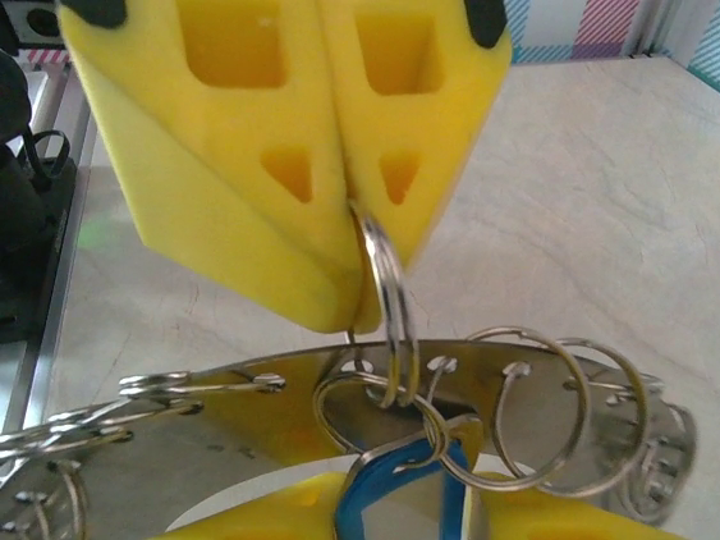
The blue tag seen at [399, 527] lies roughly 0.3in from the fingertips.
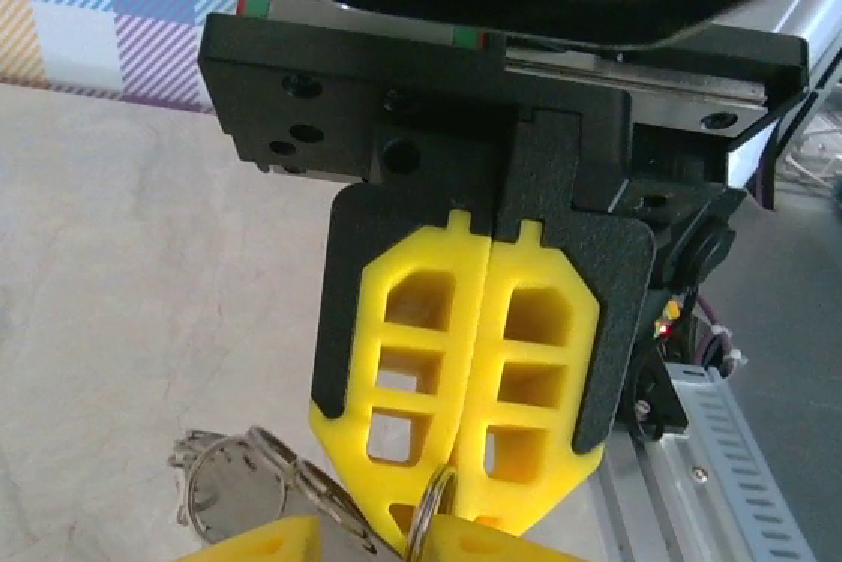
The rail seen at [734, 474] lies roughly 14.7in from the fingertips.
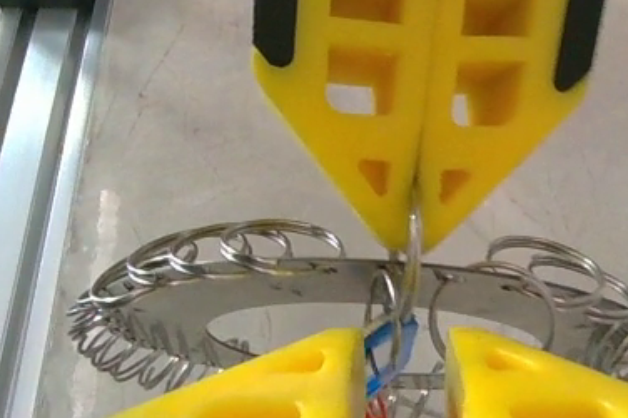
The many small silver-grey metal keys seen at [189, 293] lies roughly 2.2in from the fingertips.
